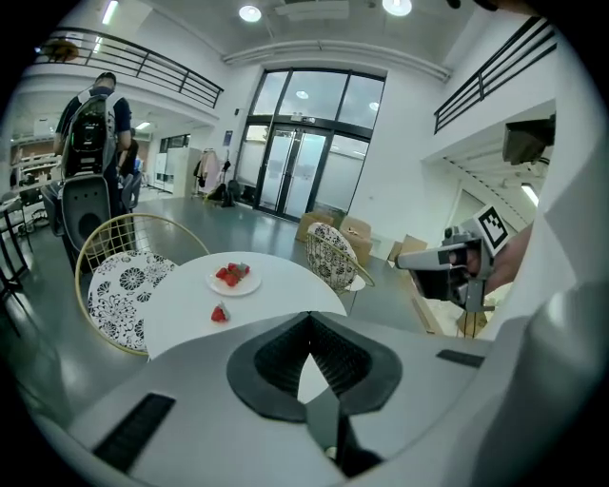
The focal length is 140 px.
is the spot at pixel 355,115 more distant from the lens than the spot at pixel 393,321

yes

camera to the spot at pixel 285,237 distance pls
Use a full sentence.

The camera sees the spot at pixel 285,237 at a depth of 9.1 ft.

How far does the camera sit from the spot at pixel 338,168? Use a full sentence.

By my estimate, the spot at pixel 338,168 is 10.6 ft from the camera.

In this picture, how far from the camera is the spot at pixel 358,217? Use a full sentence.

Along the camera's viewing axis, the spot at pixel 358,217 is 10.3 ft out.

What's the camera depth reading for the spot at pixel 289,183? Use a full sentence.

The spot at pixel 289,183 is at a depth of 11.8 ft.

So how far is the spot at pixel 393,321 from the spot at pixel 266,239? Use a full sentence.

distance from the spot at pixel 393,321 to the spot at pixel 266,239 is roughly 7.3 ft

